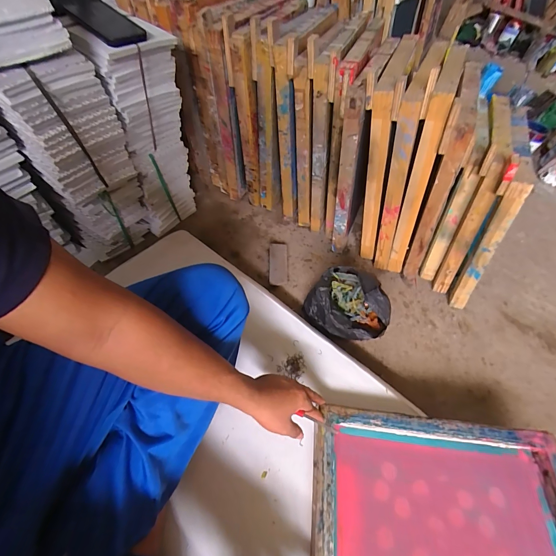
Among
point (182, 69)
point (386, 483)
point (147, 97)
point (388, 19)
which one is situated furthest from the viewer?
point (388, 19)

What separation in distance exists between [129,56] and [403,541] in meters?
0.97

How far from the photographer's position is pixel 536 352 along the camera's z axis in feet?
2.69

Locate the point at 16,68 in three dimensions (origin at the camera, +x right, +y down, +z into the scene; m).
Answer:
(-0.396, -0.317, 0.445)

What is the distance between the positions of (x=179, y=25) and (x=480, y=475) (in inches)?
43.35

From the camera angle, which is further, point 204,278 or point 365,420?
point 365,420

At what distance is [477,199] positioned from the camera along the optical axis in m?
0.64

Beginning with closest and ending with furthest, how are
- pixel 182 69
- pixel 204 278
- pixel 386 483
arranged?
pixel 204 278
pixel 386 483
pixel 182 69

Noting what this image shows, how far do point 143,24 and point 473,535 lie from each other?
1.11 metres

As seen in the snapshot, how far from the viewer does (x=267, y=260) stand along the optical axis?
2.931 ft

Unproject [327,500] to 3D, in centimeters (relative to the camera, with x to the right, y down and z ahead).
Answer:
(8.0, 35.9, 50.9)

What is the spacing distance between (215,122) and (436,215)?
0.60 m

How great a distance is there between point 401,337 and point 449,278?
8.33 inches

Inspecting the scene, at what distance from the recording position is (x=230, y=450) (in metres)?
0.57

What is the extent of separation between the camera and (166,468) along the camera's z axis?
0.46 m

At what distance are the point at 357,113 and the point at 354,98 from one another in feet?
0.10

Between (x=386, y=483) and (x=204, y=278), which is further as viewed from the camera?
(x=386, y=483)

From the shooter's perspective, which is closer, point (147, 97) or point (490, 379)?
point (147, 97)

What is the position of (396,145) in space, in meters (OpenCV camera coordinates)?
(0.249, -0.280, 0.626)

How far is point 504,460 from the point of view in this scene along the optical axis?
0.60 meters

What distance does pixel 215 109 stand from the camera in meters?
0.76

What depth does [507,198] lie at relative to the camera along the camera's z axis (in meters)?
0.57

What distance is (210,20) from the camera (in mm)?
623
